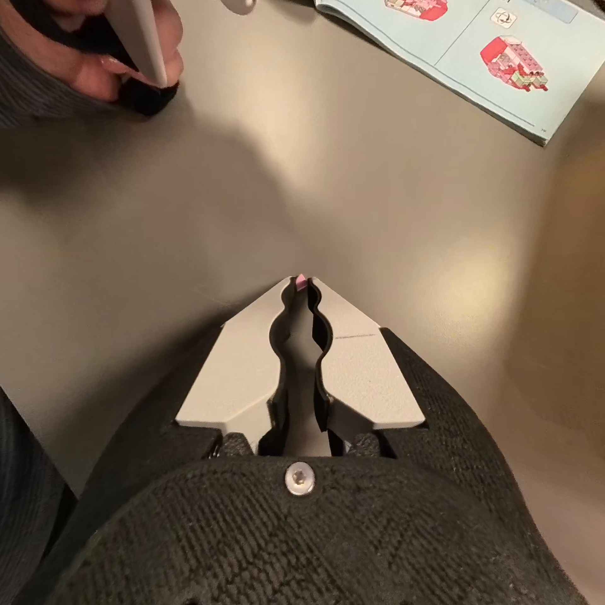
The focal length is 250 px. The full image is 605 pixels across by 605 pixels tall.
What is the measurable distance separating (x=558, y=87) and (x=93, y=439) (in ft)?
1.248

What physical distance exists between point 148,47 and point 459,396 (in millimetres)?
159

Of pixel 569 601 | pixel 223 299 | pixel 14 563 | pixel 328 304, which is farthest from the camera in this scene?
pixel 14 563

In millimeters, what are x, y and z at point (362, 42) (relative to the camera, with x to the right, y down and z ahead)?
(45, -195, 190)

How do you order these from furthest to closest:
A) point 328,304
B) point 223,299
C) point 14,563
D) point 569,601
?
1. point 14,563
2. point 223,299
3. point 328,304
4. point 569,601

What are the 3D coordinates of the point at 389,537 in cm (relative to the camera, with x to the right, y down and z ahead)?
(1.5, 4.0, 4.3)

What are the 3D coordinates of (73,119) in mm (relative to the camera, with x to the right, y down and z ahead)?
(-161, -128, 178)

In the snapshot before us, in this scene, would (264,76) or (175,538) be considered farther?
(264,76)

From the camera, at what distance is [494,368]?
14.8 cm

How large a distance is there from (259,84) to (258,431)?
22.3 centimetres

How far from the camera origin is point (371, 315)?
15.3 centimetres

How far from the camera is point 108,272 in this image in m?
0.156

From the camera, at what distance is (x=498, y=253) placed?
0.528 ft

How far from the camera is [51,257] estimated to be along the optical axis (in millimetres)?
157

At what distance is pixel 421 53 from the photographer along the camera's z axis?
187mm

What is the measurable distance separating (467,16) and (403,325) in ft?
0.801

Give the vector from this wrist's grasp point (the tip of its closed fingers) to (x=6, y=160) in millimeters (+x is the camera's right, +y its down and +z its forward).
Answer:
(-196, -81, 15)

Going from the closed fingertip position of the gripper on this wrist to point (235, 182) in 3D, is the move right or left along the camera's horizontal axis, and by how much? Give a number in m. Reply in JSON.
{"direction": "left", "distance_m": 0.044}

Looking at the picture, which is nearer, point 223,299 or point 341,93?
point 223,299

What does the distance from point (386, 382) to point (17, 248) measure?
22.6 centimetres

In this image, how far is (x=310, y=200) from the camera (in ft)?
0.546

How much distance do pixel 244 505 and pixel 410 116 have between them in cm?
23.1

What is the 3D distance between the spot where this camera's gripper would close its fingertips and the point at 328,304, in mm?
47

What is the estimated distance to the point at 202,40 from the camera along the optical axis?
0.188 meters

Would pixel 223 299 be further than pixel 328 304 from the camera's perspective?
Yes

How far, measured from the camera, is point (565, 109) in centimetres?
17.9

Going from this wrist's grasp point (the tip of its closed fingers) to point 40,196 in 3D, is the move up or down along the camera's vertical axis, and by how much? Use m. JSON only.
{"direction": "up", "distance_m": 0.055}
